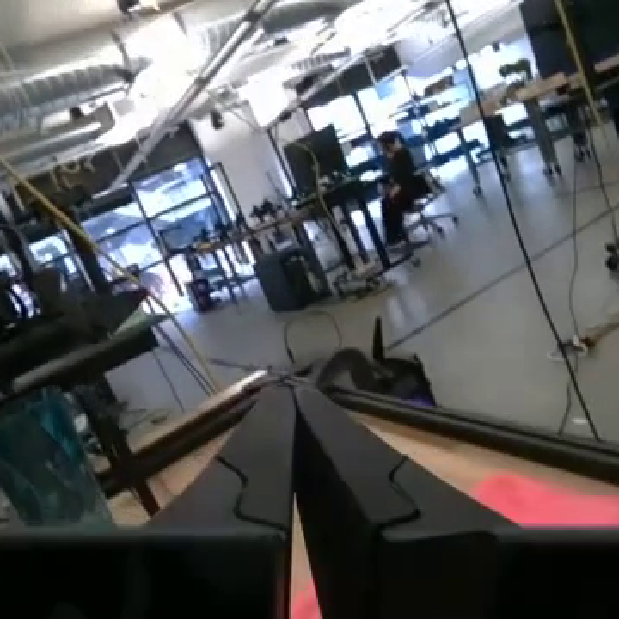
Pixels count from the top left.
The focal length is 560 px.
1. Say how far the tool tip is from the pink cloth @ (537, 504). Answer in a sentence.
The pink cloth @ (537, 504) is located 376mm from the end effector's fingertips.
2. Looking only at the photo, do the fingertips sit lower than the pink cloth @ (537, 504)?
No.
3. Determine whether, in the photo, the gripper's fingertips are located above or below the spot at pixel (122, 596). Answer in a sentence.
The gripper's fingertips appear above the spot at pixel (122, 596) in the photo.
